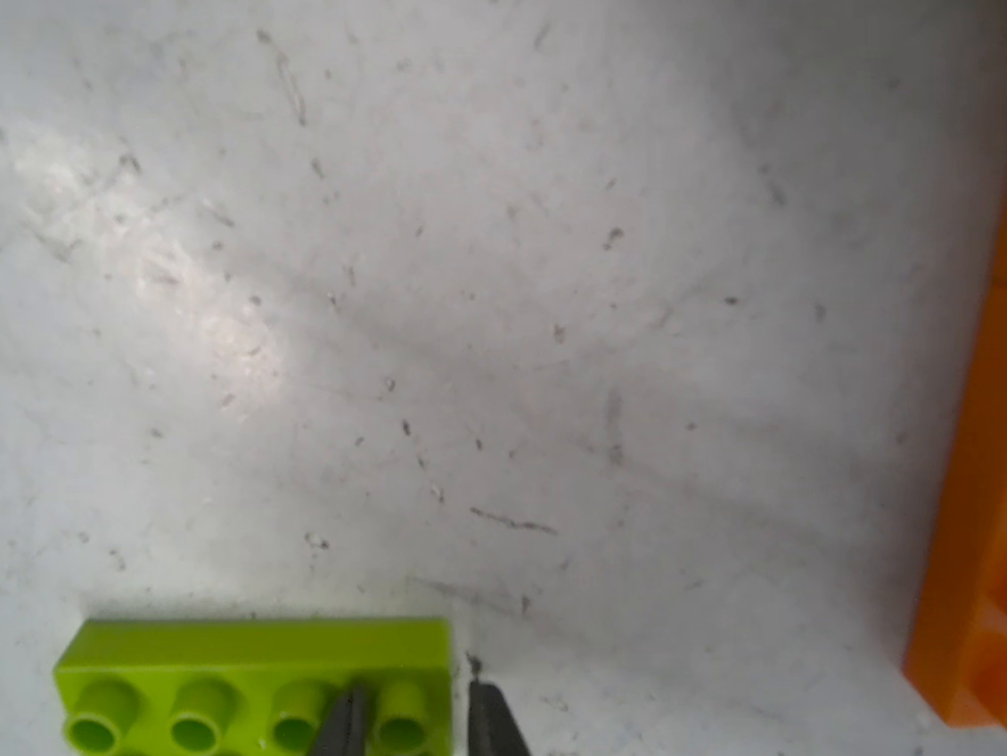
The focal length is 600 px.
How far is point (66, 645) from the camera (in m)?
0.104
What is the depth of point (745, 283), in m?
0.079
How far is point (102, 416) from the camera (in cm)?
8.8
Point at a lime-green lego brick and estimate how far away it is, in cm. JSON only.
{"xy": [148, 681], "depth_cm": 9.1}
